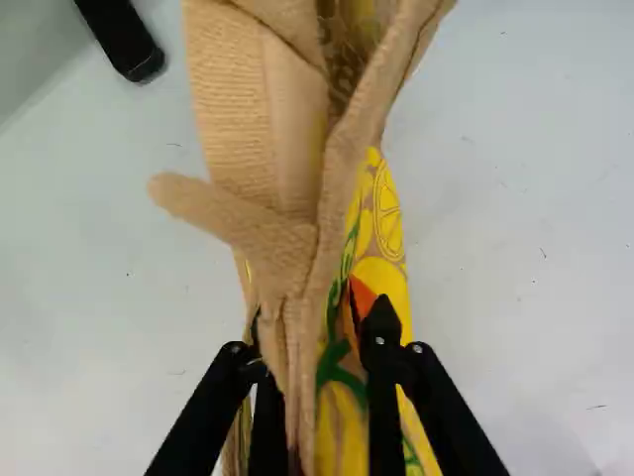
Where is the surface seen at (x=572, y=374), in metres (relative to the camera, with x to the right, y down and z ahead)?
(0.373, 0.192, 0.346)

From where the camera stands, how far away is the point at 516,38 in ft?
1.087

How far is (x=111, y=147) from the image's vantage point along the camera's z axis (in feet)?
1.161

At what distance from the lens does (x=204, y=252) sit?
35.6 cm

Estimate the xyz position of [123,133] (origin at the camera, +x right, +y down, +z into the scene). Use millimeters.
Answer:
(-308, -174, 352)

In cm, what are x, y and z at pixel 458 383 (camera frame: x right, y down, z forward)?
(19.8, 20.4, 35.3)

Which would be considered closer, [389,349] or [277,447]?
[277,447]

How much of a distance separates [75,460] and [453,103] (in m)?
0.835

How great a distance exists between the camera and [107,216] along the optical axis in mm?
358

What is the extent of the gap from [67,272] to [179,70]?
357 millimetres

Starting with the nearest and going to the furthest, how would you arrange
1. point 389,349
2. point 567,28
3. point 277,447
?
point 277,447 → point 389,349 → point 567,28

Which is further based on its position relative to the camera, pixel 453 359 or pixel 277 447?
pixel 453 359

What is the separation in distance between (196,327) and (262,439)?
331mm

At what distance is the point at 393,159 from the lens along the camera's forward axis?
0.344 m

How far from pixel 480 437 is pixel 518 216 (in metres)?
0.359

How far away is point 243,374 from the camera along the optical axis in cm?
11.6

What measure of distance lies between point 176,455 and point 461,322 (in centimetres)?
37.1

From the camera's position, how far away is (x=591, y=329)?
34.4 centimetres

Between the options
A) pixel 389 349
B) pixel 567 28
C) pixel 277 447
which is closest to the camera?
pixel 277 447

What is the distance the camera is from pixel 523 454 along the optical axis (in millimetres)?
352

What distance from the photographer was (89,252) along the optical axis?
0.361m

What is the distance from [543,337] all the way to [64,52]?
86.4 centimetres

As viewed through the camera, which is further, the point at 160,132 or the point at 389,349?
the point at 160,132
